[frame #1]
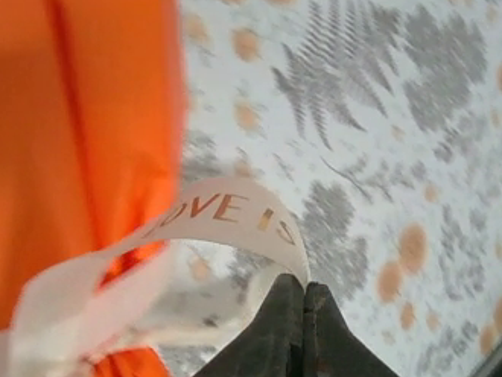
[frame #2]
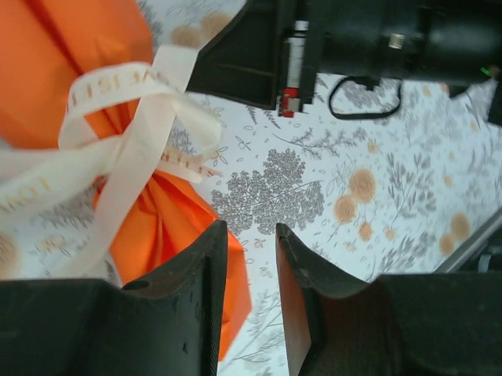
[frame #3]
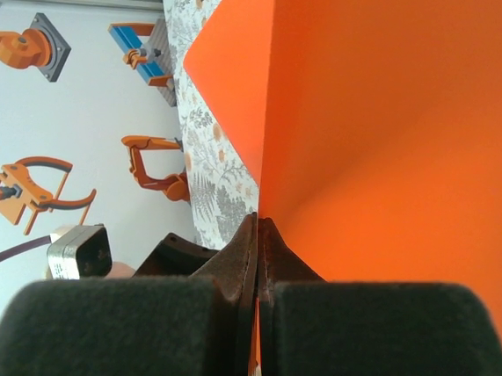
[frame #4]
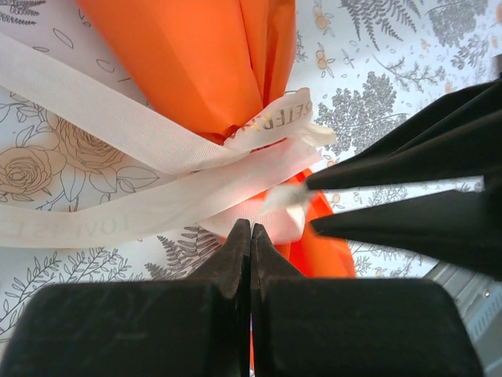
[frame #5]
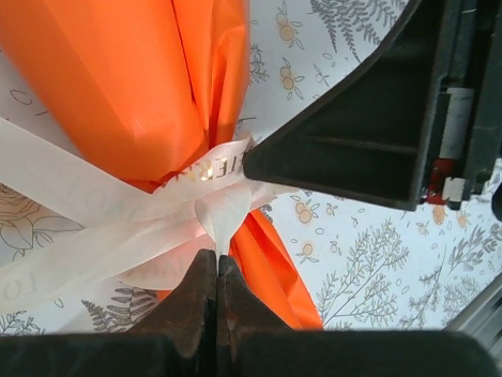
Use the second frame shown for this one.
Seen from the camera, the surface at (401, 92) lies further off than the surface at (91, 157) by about 0.220 metres.
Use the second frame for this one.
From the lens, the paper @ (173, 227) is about 0.217 metres away.
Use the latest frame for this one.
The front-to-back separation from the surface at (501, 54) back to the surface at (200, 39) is 0.036 metres.
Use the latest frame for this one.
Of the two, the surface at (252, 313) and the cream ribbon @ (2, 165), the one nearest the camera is the surface at (252, 313).
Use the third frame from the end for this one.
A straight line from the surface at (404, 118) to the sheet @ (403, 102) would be 0.009 metres long.
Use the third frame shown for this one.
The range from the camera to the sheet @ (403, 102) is 0.193 metres.
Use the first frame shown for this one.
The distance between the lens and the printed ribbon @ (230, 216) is 0.160 metres.
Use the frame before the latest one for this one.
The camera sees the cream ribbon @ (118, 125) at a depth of 0.148 metres.
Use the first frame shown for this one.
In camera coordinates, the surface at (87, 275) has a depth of 0.215 metres.
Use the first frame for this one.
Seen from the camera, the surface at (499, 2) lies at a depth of 0.594 metres.
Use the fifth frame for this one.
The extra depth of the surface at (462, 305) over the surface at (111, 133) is 0.240 metres.
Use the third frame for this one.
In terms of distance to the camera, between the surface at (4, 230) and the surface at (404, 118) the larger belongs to the surface at (4, 230).
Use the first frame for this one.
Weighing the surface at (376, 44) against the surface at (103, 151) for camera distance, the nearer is the surface at (103, 151).
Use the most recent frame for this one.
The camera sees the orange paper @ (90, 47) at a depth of 0.159 metres.
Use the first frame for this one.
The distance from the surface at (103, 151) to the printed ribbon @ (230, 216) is 0.079 metres.
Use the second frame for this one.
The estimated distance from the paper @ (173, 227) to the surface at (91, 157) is 0.070 metres.
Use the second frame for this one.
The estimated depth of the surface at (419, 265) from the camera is 0.387 metres.
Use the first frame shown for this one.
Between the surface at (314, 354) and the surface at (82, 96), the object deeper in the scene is the surface at (82, 96).
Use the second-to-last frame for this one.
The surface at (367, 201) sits 0.300 metres from the camera.
